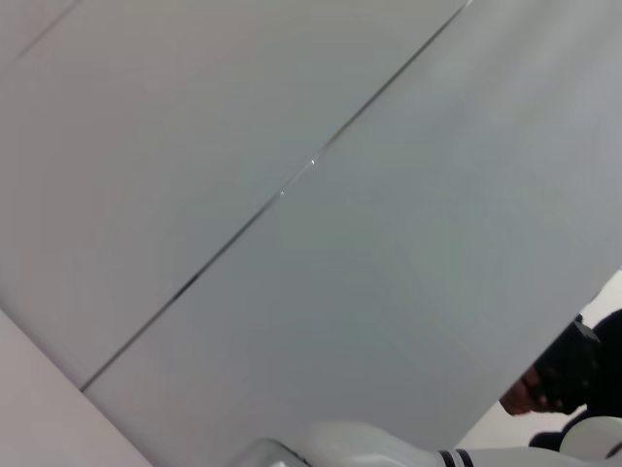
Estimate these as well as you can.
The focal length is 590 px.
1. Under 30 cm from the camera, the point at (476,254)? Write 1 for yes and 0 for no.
0
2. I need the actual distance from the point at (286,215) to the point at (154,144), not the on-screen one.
approximately 19.6 cm
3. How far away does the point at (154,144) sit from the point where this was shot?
approximately 77.4 cm
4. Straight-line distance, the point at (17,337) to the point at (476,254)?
approximately 57.8 cm
